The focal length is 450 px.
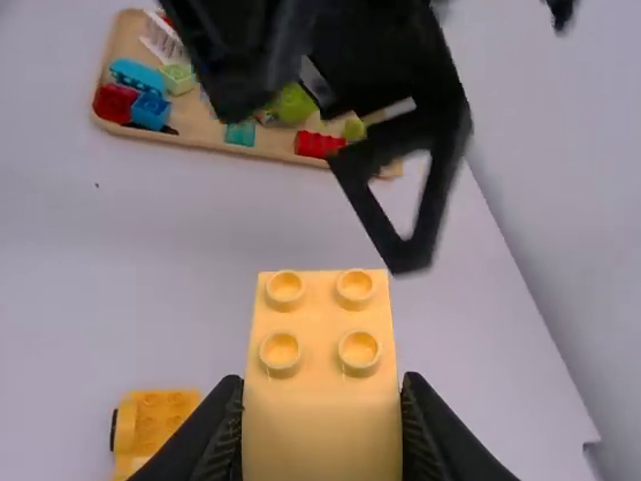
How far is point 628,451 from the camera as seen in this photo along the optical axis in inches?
17.16

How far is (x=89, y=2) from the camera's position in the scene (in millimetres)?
609

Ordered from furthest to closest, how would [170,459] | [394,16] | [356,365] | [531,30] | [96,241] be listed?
[531,30] → [96,241] → [394,16] → [356,365] → [170,459]

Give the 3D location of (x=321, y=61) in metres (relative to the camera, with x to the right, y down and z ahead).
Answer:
(0.000, -0.073, 0.183)

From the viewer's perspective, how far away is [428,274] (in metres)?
0.50

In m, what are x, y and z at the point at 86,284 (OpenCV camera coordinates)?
(-0.189, 0.036, 0.364)

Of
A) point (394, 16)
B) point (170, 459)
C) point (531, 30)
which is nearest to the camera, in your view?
point (170, 459)

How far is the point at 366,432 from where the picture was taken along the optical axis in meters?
0.09

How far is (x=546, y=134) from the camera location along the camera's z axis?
22.55 inches

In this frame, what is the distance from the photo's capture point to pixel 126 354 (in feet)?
1.12

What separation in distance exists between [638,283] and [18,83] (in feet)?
2.21

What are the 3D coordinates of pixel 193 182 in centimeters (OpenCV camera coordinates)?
(-13.2, -6.0, 47.0)

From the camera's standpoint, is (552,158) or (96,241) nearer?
(96,241)

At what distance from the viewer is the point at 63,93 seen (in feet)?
1.60

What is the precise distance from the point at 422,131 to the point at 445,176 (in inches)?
1.01

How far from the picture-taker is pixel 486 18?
706 millimetres

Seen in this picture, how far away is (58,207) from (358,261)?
0.948 ft

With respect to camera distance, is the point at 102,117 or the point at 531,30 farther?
the point at 531,30

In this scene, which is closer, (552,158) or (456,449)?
(456,449)

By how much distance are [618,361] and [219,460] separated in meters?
0.51

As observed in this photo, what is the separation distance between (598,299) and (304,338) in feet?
1.61

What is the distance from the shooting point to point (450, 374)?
1.403 ft

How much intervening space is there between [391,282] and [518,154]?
29.0 centimetres
